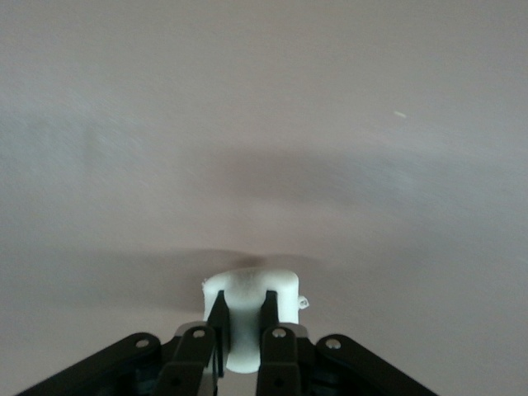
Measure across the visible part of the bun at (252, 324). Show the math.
Real size ≈ 4.7 cm
Edges: (251, 268), (254, 371)
Apparent size = sqrt((254 - 251)^2 + (371 - 268)^2) = 103 px
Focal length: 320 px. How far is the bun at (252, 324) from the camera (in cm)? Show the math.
Depth = focal length * real size / apparent size = 320 * 4.7 / 103 = 14.6 cm
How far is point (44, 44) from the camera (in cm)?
17.5
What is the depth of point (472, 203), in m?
0.216
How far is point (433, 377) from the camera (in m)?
0.230
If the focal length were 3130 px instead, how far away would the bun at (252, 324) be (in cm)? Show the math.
Depth = focal length * real size / apparent size = 3130 * 4.7 / 103 = 142.8 cm
